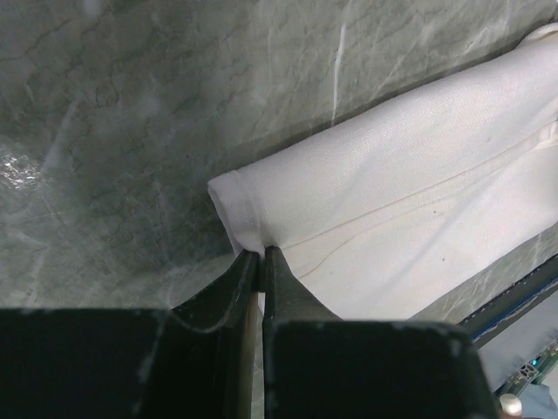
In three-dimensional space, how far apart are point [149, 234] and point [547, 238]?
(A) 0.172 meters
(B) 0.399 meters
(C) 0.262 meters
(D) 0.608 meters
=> B
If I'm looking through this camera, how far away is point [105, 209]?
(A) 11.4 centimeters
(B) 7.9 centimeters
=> A
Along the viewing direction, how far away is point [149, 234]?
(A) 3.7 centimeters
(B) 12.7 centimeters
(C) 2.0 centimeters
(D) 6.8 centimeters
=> B
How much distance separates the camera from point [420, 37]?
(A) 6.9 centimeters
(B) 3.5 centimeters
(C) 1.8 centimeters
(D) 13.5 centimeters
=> D
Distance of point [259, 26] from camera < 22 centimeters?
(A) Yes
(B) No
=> A
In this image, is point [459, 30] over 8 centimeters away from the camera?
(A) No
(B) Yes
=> B
